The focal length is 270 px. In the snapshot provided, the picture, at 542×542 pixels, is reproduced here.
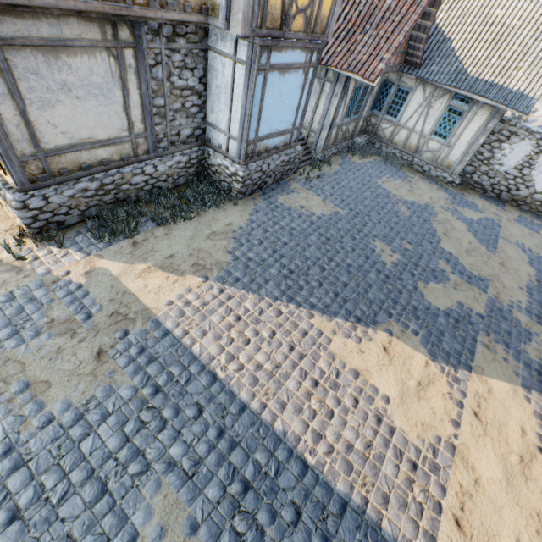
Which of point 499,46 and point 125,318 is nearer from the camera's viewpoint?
point 125,318

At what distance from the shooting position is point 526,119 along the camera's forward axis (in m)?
15.4

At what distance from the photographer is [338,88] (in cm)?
993

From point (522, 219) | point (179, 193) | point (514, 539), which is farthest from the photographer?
point (522, 219)

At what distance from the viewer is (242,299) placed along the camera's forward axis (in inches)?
241

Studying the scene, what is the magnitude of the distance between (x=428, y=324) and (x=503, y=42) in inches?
478

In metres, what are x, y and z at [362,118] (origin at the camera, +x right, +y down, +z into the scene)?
(4.37, -7.30, 13.02)

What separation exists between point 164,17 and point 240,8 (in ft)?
4.96

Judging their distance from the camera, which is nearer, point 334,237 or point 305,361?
point 305,361

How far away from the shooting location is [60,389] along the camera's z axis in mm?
4246

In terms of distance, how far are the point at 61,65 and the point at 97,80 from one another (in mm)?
641

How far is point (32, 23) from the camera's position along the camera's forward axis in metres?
4.36

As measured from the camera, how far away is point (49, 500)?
3.42m

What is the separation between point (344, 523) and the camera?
3.85m

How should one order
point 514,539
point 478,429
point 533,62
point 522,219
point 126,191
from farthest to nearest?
point 522,219, point 533,62, point 126,191, point 478,429, point 514,539

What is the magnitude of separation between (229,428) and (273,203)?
665 centimetres

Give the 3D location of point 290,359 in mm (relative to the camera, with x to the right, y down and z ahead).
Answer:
(394, 1753, 5367)

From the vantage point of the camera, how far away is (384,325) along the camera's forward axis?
6.43 m

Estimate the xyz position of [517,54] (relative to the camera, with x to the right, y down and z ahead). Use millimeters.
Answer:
(9494, -8321, 10422)

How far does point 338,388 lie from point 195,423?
2640 mm

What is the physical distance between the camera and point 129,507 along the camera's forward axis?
3527 millimetres

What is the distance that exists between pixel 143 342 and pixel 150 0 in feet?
20.4

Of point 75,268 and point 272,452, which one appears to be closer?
point 272,452
